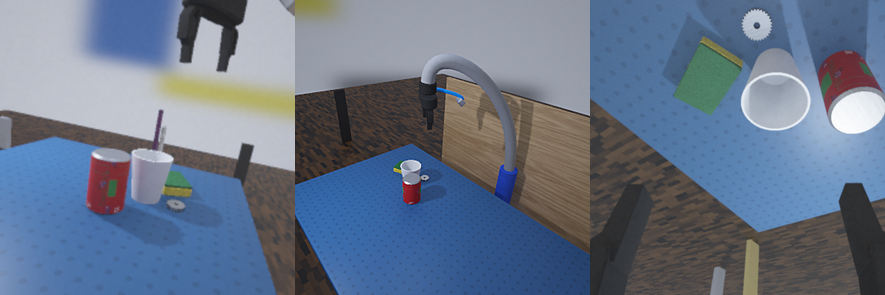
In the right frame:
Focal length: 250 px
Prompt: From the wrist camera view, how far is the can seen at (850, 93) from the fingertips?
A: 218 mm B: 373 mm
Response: A

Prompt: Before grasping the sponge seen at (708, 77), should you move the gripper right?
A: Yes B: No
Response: B

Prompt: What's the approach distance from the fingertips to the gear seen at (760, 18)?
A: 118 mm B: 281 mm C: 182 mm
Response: B

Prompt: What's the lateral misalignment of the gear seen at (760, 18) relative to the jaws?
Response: 8 mm to the right

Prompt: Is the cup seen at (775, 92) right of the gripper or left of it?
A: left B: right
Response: B

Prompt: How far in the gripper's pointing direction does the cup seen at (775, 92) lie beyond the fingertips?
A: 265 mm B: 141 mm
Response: A

